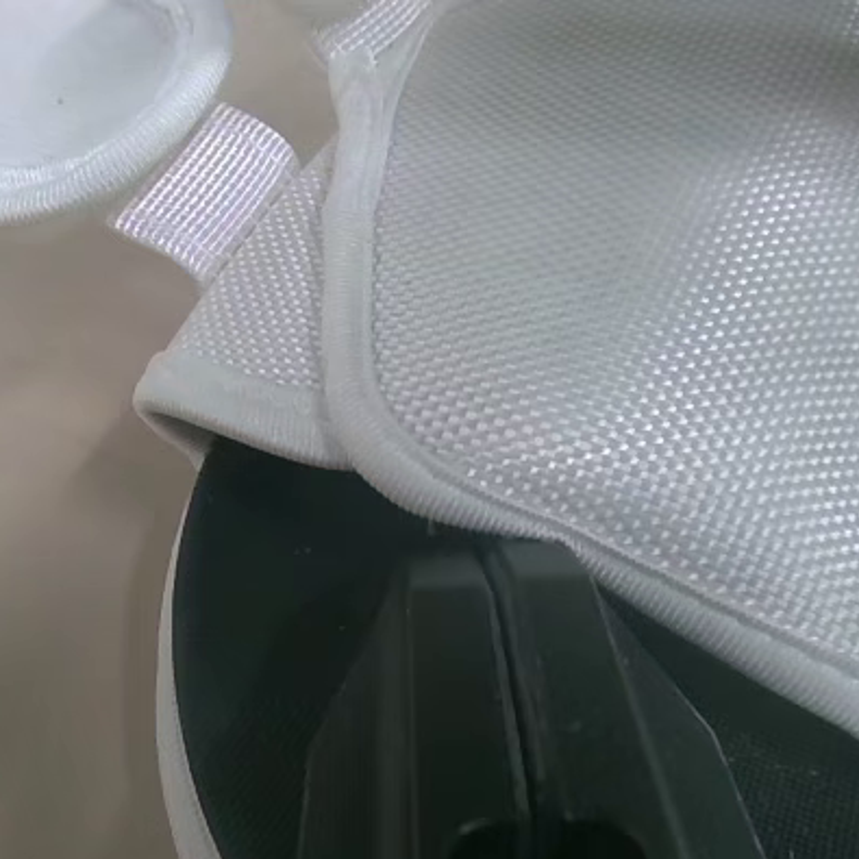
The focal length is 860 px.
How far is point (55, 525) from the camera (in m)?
0.12
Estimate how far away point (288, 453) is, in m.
0.10
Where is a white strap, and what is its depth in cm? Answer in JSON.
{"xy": [212, 194], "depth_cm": 12.6}
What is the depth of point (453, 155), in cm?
10.5
